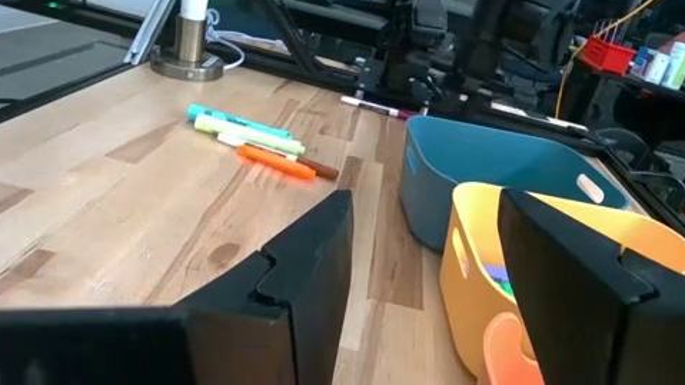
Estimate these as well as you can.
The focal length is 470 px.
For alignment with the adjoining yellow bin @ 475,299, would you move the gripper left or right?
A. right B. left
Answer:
A.
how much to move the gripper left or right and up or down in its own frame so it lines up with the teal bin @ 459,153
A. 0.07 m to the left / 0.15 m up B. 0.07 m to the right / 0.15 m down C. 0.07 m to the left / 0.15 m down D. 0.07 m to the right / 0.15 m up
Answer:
B.
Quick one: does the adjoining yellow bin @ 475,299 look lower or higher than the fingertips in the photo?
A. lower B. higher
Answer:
A.
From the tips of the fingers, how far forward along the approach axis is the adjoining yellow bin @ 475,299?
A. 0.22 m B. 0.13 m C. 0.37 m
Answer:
B.
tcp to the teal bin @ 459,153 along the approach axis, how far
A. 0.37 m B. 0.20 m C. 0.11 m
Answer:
A.
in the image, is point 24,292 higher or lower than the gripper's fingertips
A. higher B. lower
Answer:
B.
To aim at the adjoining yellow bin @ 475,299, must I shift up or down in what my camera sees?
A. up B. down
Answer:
B.
